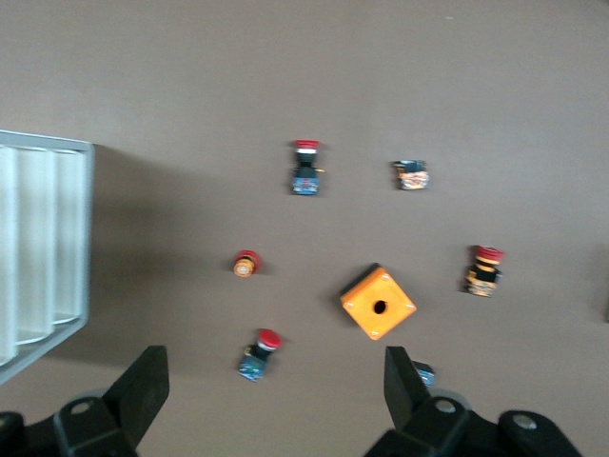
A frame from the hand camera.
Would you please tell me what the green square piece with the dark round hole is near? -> The square piece with the dark round hole is actually yellow-orange, and it is near several small parts, some with red tops.
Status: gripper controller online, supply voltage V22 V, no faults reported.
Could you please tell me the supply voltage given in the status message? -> The supply voltage given is V22 V.
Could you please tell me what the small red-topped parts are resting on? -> They are resting on a plain greyish-brown surface.
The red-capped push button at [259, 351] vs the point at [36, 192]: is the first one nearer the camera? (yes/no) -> no
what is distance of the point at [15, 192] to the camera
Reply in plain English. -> About 41.5 cm.
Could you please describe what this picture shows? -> The picture shows a plain greyish-brown surface with several small parts, some with red tops, scattered around a yellow-orange square piece with a dark hole, a pale ribbed container at the left, and black gripper parts along the bottom edge.
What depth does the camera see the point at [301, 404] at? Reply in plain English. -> Somewhere near 62.3 cm.
